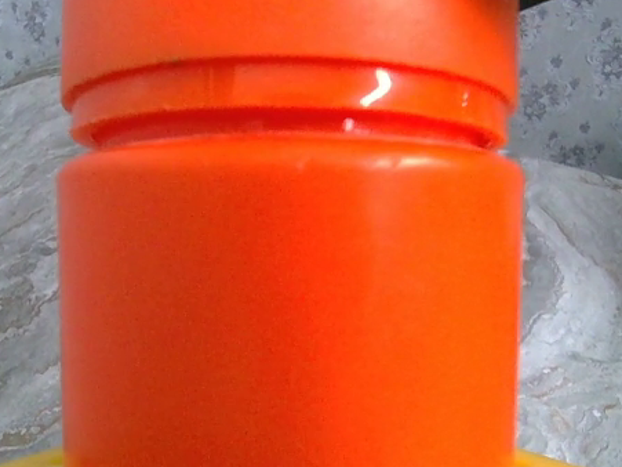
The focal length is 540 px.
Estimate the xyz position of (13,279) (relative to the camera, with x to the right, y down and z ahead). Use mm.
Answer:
(-233, 36, 406)

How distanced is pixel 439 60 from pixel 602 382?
42.1 cm

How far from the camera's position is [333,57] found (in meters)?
0.05

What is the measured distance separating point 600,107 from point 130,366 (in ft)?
2.26

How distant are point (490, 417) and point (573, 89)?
0.66 meters

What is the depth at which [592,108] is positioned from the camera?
633 mm

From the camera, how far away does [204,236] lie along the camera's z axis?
47 millimetres

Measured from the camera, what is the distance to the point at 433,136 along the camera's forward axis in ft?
0.18

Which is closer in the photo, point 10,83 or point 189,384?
point 189,384

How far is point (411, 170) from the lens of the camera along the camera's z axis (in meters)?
0.05

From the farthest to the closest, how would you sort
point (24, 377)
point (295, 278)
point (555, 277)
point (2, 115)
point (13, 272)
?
point (2, 115) → point (555, 277) → point (13, 272) → point (24, 377) → point (295, 278)

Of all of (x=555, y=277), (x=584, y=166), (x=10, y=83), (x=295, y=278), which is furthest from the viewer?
(x=584, y=166)

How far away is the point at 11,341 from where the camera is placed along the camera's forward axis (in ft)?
1.20

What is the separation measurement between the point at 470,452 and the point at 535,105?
665 millimetres

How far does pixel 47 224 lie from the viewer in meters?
0.46

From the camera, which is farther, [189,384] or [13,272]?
[13,272]

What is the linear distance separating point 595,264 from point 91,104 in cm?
52.1

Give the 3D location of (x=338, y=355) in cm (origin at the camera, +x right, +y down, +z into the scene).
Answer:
(0.2, 1.1, 4.8)

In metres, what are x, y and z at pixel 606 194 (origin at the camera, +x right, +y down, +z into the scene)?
(0.306, -0.040, 0.580)

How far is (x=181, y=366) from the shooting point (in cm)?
4.8

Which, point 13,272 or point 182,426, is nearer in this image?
point 182,426

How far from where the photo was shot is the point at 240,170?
4.7 cm

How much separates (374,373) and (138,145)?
3.1 cm
